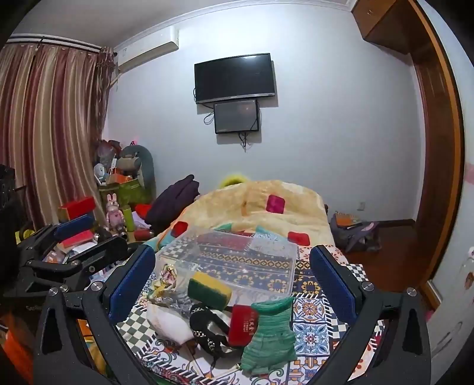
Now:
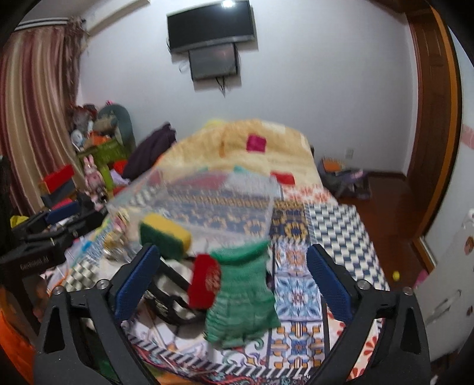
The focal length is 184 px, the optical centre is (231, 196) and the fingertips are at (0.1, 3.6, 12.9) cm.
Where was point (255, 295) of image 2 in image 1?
[282, 335]
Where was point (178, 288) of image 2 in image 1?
[220, 331]
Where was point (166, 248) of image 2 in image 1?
[212, 301]
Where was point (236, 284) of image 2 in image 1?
[268, 327]
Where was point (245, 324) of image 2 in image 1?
[272, 357]
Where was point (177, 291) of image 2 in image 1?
[220, 332]
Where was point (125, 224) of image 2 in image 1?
[174, 278]
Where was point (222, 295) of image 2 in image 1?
[258, 335]
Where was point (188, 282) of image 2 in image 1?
[228, 326]
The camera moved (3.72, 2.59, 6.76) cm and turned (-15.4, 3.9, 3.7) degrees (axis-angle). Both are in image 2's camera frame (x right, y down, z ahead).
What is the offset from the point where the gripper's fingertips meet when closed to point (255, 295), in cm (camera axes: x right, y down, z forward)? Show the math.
Match in image 1: (282, 335)
Lens distortion: too large to triangulate
Estimated depth ~ 15.0 cm
Right of the camera ~ 2.2 cm
Down from the camera ~ 9.1 cm
Offset = (right, down, depth) - fingertips = (2.2, 9.1, 15.0) - (0.1, 3.6, 12.9) = (2.1, 5.5, 2.1) cm
Between the fingers? no
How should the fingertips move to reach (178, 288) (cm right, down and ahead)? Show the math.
Match in image 1: (220, 331)
Lens distortion: too large to triangulate
Estimated depth ~ 17.4 cm
Right of the camera ~ -5.8 cm
Down from the camera ~ 9.9 cm
Offset = (right, down, depth) - fingertips = (-5.8, 9.9, 17.4) - (0.1, 3.6, 12.9) = (-5.9, 6.3, 4.5) cm
Between the fingers? no
